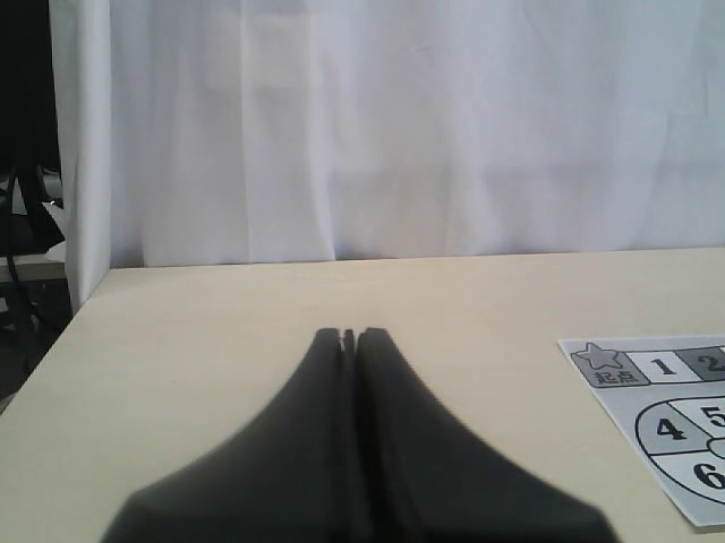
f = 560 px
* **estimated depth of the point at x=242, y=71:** 61.0 cm.
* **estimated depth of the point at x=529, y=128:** 66.1 cm.
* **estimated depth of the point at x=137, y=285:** 66.2 cm.
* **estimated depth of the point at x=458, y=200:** 69.1 cm.
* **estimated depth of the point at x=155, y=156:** 65.2 cm.
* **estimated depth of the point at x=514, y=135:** 66.4 cm.
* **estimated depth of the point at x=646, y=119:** 66.2 cm.
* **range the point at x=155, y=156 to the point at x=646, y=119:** 57.6 cm.
